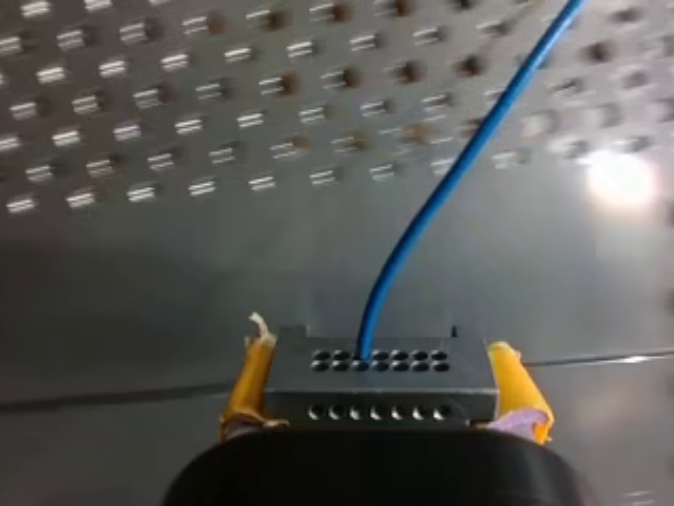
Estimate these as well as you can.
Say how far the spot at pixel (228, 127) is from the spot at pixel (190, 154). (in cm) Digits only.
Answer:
1.5
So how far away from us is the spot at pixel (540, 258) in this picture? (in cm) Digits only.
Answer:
20.7
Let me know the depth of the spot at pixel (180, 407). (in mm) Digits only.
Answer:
221
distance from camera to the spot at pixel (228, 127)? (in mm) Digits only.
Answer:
207
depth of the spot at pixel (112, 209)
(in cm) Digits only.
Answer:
21.3
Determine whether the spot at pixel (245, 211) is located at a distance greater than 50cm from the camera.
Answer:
No
